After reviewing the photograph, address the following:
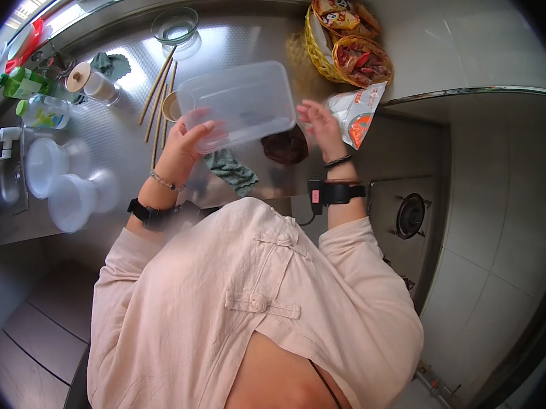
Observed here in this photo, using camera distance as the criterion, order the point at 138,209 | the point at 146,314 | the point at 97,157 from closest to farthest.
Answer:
the point at 146,314 < the point at 138,209 < the point at 97,157

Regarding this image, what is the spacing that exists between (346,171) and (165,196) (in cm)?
30.5

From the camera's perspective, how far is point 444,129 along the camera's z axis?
607mm

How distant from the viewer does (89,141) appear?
37.1cm

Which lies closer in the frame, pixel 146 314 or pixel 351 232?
pixel 146 314

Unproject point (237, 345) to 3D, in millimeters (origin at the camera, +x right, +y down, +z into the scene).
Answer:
(-30, 124, 151)

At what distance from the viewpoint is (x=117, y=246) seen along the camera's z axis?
251 mm

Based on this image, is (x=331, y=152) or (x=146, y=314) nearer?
(x=146, y=314)

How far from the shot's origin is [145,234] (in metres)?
0.264

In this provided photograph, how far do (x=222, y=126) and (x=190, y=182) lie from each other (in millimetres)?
386

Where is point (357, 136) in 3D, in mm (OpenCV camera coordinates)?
(187, -152, 421)

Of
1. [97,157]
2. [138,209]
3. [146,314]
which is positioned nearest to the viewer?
[146,314]

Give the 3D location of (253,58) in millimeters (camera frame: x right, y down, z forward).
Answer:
(-70, -563, 660)

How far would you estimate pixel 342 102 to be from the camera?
0.458 metres

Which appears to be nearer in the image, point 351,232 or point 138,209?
point 138,209

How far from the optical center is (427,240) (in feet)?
2.375

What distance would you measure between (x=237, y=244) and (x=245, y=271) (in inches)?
1.90

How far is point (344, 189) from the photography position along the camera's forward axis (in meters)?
0.366

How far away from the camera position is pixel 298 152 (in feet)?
1.696

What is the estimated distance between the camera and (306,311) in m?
0.183

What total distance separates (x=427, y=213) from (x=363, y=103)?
1.892 ft

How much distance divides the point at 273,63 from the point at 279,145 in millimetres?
247

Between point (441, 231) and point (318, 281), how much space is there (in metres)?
0.862
